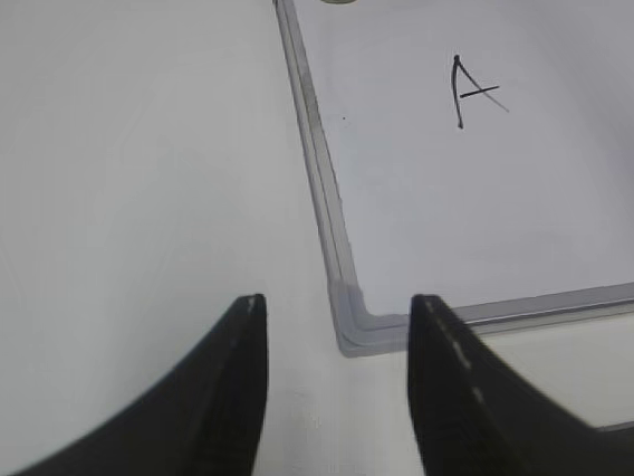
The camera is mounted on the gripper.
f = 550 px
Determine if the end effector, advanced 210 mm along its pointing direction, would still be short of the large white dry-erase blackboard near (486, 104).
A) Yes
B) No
A) Yes
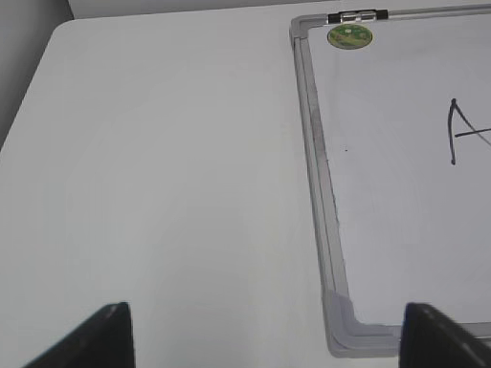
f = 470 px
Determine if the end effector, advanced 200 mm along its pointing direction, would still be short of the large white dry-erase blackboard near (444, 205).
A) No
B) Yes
B) Yes
